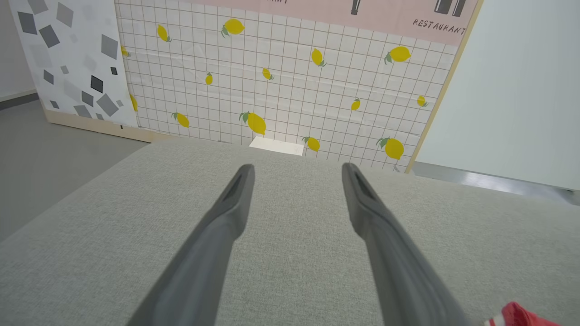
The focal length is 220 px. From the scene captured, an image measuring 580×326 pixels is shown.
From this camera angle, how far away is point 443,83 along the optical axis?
0.792 m

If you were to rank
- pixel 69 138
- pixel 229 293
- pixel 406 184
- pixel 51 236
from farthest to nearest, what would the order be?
pixel 69 138 → pixel 406 184 → pixel 51 236 → pixel 229 293

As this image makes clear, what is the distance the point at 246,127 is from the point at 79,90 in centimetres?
83.6

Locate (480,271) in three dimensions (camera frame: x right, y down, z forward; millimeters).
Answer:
(220, 135, 241)

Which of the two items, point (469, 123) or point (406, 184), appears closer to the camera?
point (406, 184)

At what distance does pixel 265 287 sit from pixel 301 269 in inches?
1.58

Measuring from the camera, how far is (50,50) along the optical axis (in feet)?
3.046

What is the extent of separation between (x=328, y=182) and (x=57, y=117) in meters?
1.526

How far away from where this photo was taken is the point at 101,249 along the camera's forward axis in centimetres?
22.2

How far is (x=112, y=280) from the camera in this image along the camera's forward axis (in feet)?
0.645

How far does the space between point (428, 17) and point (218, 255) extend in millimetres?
937

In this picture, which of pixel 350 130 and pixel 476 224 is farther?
pixel 350 130

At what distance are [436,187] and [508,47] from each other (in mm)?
926

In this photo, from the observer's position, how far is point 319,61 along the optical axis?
0.813 meters

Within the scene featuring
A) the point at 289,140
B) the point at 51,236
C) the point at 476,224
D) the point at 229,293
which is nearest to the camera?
the point at 229,293

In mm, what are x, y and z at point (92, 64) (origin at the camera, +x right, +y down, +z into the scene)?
(-866, -398, 932)

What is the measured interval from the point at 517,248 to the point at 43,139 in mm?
1734

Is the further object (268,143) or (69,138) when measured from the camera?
(69,138)

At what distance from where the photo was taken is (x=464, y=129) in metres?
1.030

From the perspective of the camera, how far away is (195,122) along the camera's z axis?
1.004m

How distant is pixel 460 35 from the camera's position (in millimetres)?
719

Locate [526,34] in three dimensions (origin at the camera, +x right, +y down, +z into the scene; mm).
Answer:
(968, -490, 833)

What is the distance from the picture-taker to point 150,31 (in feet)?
2.736
